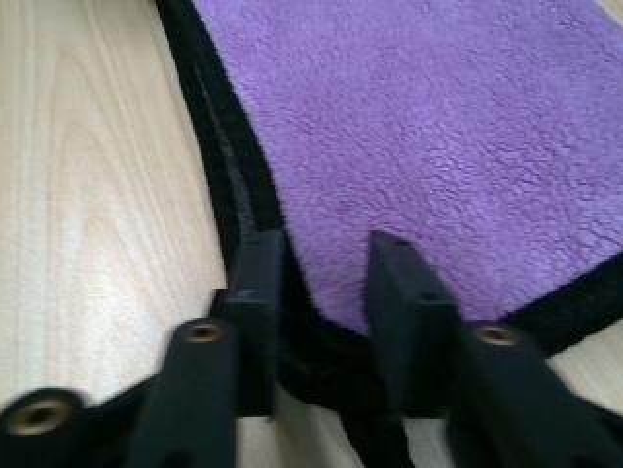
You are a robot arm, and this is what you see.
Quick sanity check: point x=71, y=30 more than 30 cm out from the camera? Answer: no
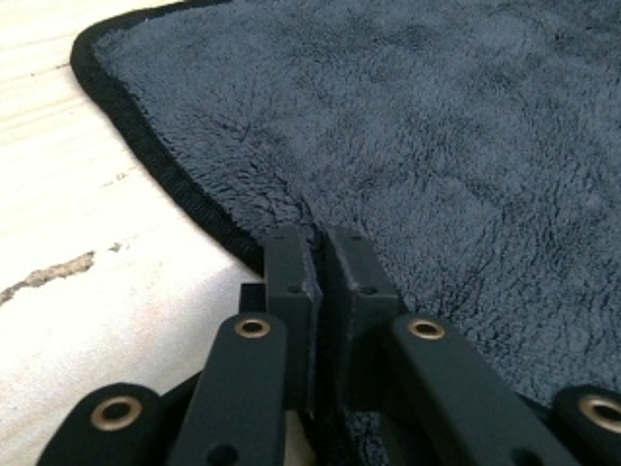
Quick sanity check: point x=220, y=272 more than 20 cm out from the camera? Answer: no
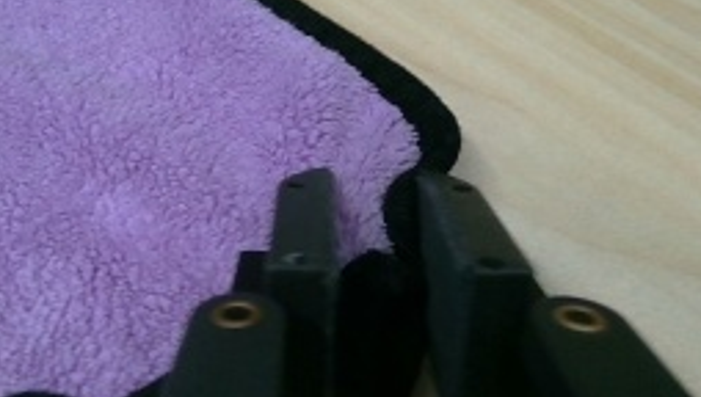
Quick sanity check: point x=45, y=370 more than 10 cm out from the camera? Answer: no
